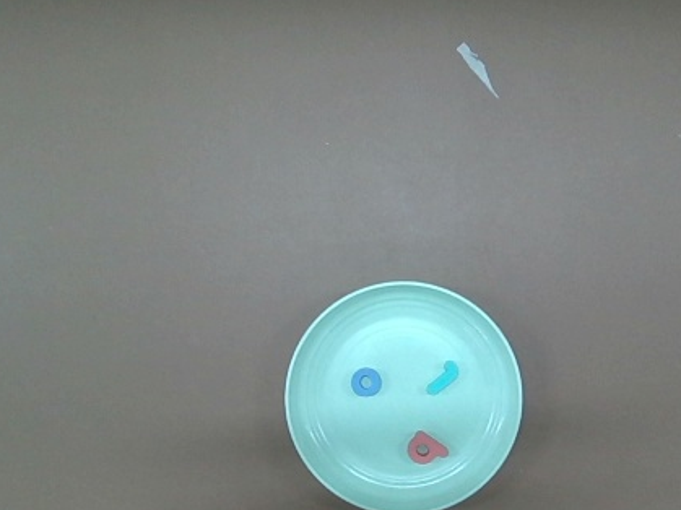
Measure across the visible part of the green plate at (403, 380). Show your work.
True span ≈ 19.5 cm
Edge pixels: (286, 399), (520, 399)
Apparent span = 520 − 286 = 234 px
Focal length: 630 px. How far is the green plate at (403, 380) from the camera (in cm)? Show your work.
Distance from the camera = focal length × true span / apparent span = 630 × 19.5 / 234 = 52.5 cm
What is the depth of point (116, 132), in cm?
53.2
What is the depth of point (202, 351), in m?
0.55
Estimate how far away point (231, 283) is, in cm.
54.1
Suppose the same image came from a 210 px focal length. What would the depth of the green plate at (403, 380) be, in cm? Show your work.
Distance from the camera = focal length × true span / apparent span = 210 × 19.5 / 234 = 17.5 cm
